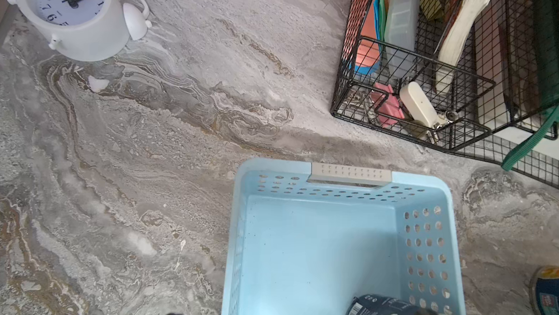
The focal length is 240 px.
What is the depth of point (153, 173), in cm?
26.5
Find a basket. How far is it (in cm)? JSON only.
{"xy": [337, 232], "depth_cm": 28.9}
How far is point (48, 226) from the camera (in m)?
0.24
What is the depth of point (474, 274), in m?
0.32
